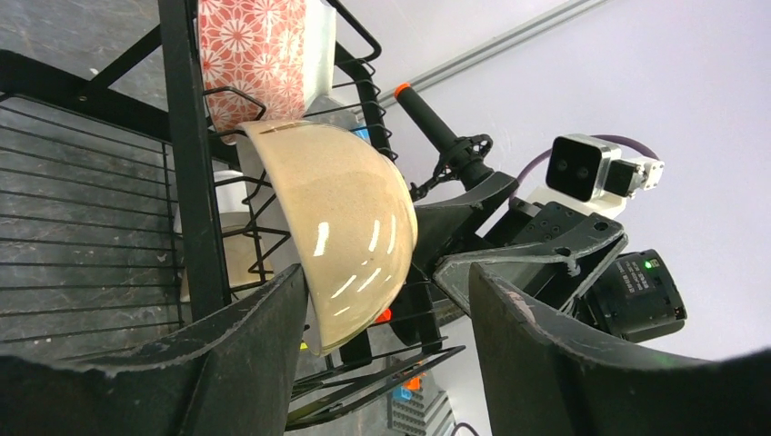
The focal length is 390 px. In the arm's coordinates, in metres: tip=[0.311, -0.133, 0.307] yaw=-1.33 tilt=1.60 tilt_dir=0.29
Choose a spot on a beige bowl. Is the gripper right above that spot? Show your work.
Beige bowl: pixel (344, 209)
Where the gripper would land: (368, 274)
Error right in the picture ≈ -0.022 m
Error up in the picture ≈ 0.016 m
Picture right, in the arm's axes = (cos(yaw), sin(yaw)) = (cos(-1.33), sin(-1.33)) = (0.238, -0.971)
Picture up, in the arm's axes = (-sin(yaw), cos(yaw)) = (0.971, 0.238)
Move = error right * picture right + error up * picture up = -0.022 * (0.238, -0.971) + 0.016 * (0.971, 0.238) = (0.010, 0.025) m
Target = tip + move = (0.311, -0.133) + (0.010, 0.025) = (0.321, -0.108) m
Distance to move = sqrt(0.010^2 + 0.025^2) = 0.027 m
Lined up (within 0.02 m)? 0.027 >= 0.02, so no
